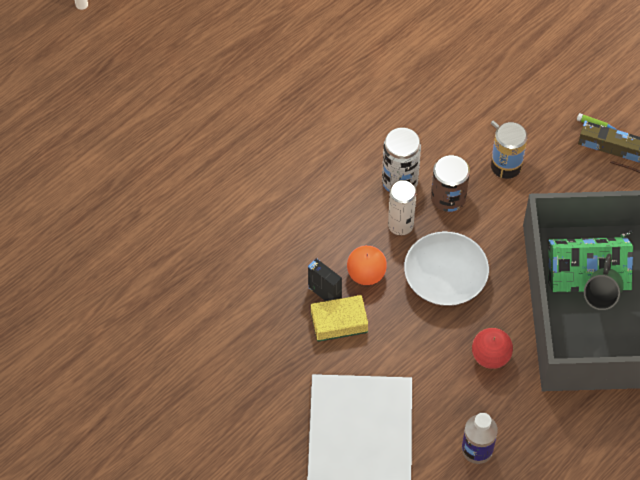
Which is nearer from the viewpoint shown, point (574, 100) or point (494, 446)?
point (494, 446)

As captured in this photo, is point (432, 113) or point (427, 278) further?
point (432, 113)

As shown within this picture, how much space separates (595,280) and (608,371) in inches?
8.13

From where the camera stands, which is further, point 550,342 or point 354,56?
point 354,56

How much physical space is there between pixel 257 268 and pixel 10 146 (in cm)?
61.4

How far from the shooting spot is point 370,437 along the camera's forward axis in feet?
9.95

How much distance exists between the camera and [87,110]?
345.4cm

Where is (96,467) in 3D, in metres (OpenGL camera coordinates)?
(-0.425, -0.433, -3.030)

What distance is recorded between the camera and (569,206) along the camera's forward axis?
322.1 centimetres

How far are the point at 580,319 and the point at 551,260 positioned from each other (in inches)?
5.22

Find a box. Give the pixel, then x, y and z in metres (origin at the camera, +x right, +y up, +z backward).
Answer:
[585, 260], at (0.525, -0.041, -3.149)

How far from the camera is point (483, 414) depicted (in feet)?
9.63

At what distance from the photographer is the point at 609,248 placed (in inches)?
123.75

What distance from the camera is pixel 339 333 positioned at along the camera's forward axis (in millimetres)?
3150

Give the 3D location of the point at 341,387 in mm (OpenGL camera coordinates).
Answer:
(42, -286, -3087)

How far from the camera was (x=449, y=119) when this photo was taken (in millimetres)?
3436

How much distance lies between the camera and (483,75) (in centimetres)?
349.5

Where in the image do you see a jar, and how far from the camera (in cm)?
(401, 157), 321.5 cm

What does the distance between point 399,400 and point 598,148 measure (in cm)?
73.8
